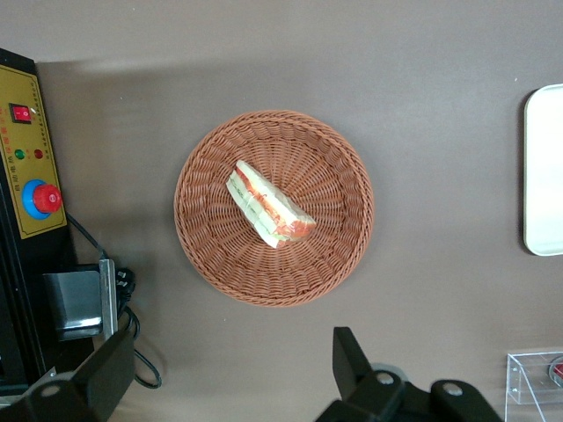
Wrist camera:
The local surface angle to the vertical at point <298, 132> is 26 deg.
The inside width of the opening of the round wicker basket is 27 centimetres.
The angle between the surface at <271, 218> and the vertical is 49 deg.
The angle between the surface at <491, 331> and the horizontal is 0 deg.
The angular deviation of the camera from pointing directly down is 10 deg.
